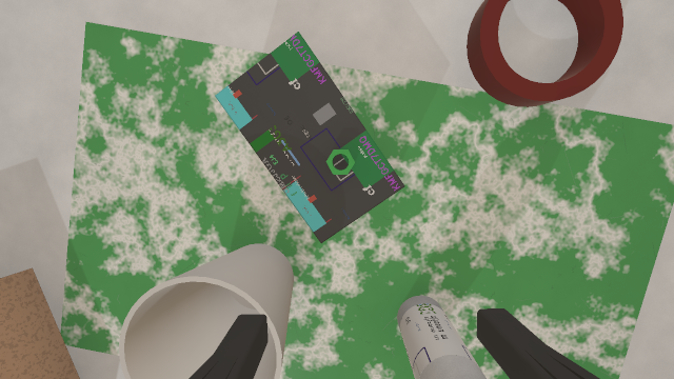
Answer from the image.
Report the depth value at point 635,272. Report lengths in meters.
The camera is 0.250 meters from point 635,272.

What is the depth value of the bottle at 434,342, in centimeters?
19.4 centimeters, roughly.

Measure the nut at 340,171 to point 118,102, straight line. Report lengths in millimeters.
217 millimeters

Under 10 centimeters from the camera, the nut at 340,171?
no

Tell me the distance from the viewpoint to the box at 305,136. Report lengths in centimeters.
About 19.0 centimeters.

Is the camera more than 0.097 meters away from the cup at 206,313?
yes

